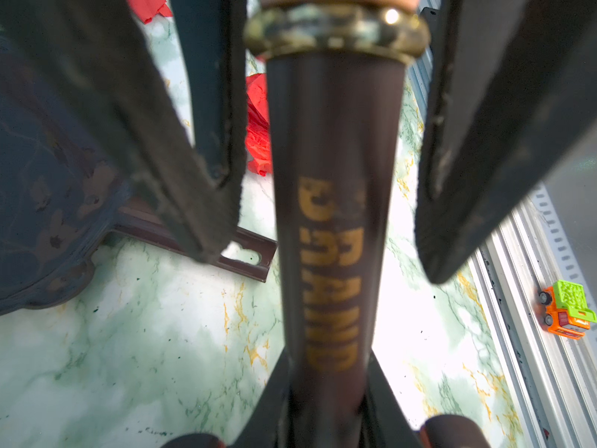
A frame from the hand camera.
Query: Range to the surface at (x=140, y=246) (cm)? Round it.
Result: 19 cm.
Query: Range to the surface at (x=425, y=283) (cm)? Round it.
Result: 23 cm.
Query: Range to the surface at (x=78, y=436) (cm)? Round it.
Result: 16 cm.
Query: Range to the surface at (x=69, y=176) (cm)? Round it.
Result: 18 cm.
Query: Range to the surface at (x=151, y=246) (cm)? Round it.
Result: 19 cm.
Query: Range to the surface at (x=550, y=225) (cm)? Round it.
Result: 29 cm.
